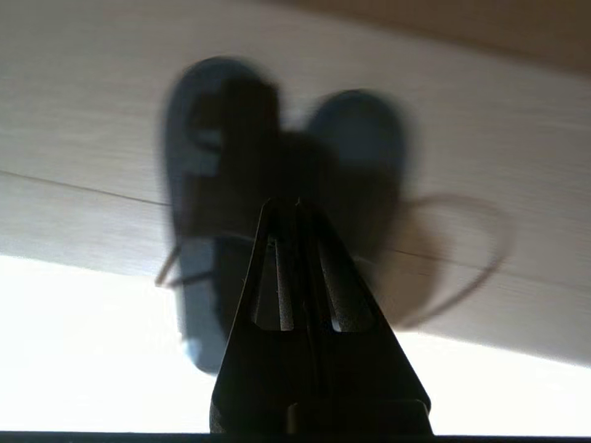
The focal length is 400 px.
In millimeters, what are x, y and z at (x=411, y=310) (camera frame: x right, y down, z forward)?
(106, 82, 376)

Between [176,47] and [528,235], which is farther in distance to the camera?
[528,235]

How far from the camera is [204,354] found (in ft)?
1.159

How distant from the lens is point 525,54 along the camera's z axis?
1.212 feet

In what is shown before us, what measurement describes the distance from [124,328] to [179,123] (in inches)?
7.42

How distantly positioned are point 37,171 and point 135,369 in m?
0.195

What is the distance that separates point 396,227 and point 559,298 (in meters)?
0.174

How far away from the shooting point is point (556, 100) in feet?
1.236

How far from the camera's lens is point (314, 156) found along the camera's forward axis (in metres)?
0.353

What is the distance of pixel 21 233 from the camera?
323mm

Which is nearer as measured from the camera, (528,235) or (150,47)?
(150,47)

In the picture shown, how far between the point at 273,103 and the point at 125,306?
223 mm

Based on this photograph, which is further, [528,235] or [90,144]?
[528,235]

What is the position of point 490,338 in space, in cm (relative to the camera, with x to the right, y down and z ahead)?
(18.3, 11.0, 38.8)

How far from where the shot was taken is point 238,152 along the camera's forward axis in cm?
34.4

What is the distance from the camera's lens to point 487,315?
38.6 cm

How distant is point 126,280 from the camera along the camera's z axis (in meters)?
0.339

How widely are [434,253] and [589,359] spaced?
0.623 feet

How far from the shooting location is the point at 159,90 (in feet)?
1.081

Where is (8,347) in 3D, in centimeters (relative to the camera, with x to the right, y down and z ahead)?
(-25.7, 11.3, 33.0)

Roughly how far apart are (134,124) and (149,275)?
0.435ft
